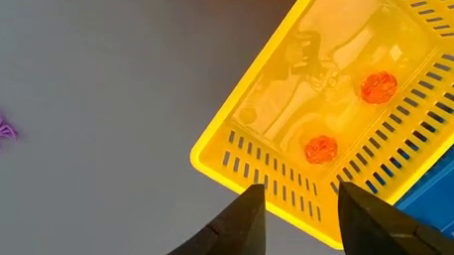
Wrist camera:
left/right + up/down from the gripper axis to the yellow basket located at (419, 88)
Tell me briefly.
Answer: Just 8.6 cm to the right and 2.0 cm up.
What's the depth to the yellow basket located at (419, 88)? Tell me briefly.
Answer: Roughly 20.5 cm from the viewpoint.
